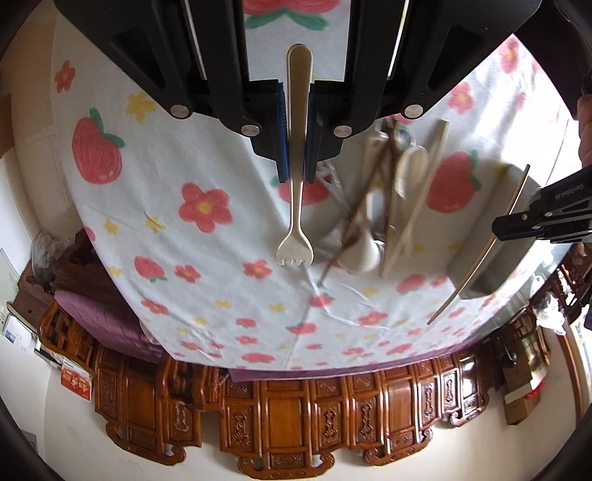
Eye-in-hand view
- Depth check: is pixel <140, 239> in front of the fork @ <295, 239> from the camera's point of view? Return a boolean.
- false
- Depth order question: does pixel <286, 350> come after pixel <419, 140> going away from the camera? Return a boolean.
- true
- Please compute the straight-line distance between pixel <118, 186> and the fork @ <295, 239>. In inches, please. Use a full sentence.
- The vector from pixel <118, 186> to the fork @ <295, 239> has a length of 7.5 in.
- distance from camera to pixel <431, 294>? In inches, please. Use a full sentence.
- From the viewpoint of this photo, pixel <431, 294> is 13.6 in away.
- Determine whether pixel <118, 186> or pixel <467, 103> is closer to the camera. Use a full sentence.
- Of pixel <118, 186> and pixel <467, 103>, the one in front from the camera's view is pixel <467, 103>.
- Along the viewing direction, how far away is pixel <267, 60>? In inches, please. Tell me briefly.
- The camera depth at pixel <267, 60> is 5.0 in.
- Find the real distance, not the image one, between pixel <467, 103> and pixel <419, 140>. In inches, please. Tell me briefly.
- The Euclidean distance from pixel <467, 103> to pixel <419, 140> measures 2.7 in.
